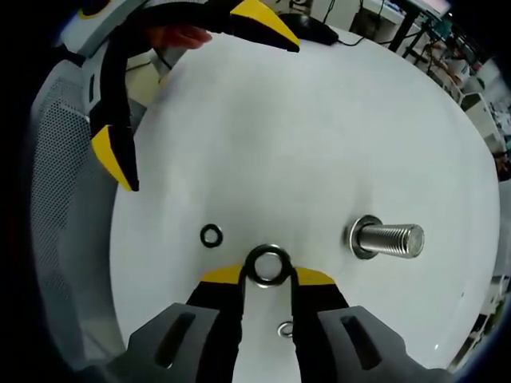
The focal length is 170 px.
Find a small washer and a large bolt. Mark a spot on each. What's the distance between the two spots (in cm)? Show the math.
Small washer: pixel (210, 227), depth ~ 12.8 cm
Large bolt: pixel (371, 237), depth ~ 9.3 cm
Offset in the image plane ~ 11.4 cm
Depth offset = 12.8 - 9.3 = 3.5 cm
Straight-line distance = sqrt(offset in the image plane**2 + depth offset**2) = sqrt(11.4**2 + 3.5**2) = 11.9 cm
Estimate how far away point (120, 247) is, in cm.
12.7
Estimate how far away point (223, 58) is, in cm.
16.1
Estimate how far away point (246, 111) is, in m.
0.14
